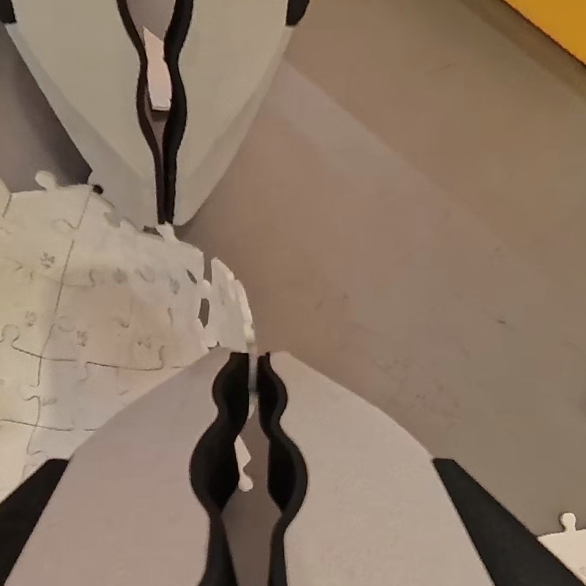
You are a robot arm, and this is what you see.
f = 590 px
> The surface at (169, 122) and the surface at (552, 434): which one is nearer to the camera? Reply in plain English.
The surface at (169, 122), I think.
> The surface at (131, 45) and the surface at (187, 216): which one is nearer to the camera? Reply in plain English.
The surface at (131, 45), I think.
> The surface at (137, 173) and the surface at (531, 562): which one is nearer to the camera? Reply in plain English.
The surface at (531, 562), I think.
